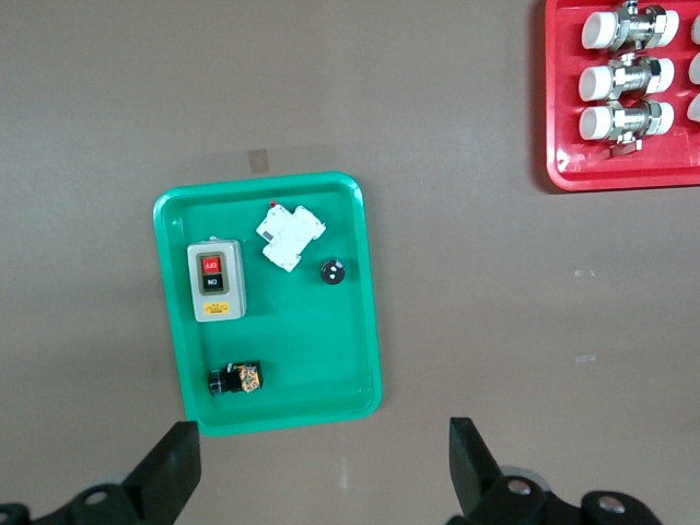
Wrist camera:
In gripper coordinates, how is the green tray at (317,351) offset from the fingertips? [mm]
Left by 40 mm, down by 92 mm and forward by 419 mm.
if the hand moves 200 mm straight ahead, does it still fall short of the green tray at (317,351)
Yes.
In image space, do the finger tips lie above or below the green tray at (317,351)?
Below.
